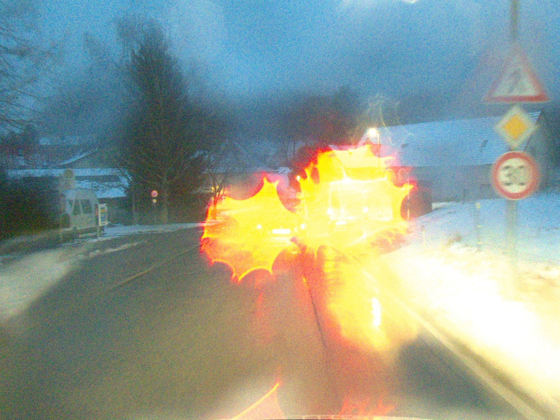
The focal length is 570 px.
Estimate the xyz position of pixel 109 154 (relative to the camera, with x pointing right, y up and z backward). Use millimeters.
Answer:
(-10959, 3421, -36732)

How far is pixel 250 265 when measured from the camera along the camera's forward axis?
52.7 ft

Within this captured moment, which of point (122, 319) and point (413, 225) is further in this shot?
point (413, 225)

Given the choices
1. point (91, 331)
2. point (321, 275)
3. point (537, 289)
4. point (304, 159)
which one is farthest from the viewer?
point (304, 159)

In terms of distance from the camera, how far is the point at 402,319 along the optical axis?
7673 mm

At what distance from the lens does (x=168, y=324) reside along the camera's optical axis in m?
8.00

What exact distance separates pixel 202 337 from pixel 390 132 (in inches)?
2674

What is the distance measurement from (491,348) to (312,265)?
33.5ft

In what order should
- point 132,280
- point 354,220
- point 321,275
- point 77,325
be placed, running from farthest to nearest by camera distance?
point 354,220 → point 132,280 → point 321,275 → point 77,325

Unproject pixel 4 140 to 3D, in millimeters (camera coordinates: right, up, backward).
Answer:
(-5438, 1307, -11397)

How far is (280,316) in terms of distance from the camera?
809 centimetres

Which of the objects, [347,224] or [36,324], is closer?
[36,324]

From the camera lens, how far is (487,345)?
5914 millimetres

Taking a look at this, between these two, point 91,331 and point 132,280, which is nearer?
point 91,331

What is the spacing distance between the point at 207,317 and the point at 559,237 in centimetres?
981

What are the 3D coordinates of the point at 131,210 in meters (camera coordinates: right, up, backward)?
(-13.97, -0.01, -53.90)

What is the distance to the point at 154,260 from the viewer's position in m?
19.1

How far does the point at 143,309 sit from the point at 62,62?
18.5 ft

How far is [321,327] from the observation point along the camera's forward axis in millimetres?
7340

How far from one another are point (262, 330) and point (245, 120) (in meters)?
37.2

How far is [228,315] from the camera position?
27.2 feet

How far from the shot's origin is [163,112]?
37.6 metres

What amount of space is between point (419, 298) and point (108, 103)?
38659 millimetres
